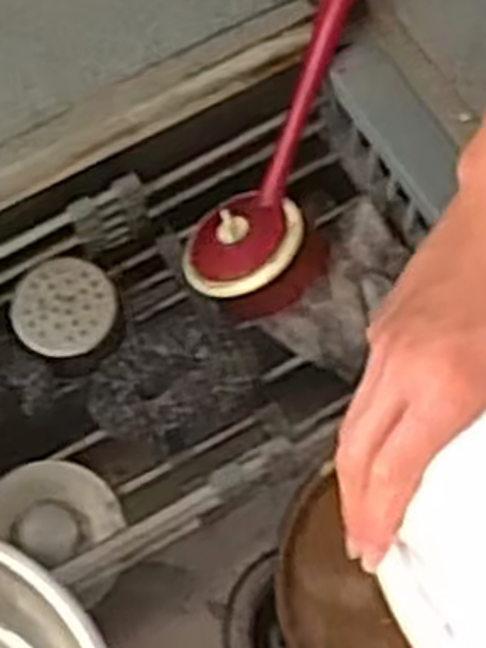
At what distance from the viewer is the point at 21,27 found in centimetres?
69.0

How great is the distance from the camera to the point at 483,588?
0.516 metres

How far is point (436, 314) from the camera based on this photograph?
1.692ft

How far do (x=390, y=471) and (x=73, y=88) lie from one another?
312mm

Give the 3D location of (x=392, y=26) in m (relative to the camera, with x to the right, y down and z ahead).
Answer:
(0.092, -0.183, 0.694)

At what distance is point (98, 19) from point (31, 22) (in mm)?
43

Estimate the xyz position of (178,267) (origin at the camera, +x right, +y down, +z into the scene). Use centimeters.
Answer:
(-4.1, -3.6, 72.3)

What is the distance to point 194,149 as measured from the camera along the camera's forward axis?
688 millimetres

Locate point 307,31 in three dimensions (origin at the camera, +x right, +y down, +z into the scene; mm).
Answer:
(40, -178, 685)

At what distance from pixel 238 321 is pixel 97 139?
0.141m

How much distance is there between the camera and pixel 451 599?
528 mm

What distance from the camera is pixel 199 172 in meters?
0.704

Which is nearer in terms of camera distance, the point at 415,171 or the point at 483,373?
the point at 483,373

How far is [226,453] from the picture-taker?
68.6 cm

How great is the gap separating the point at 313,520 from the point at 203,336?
0.401 feet

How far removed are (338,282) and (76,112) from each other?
7.47 inches

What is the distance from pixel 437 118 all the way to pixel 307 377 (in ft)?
0.568

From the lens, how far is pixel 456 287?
511mm

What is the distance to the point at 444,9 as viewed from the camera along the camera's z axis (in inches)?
27.43

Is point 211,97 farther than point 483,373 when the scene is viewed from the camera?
Yes
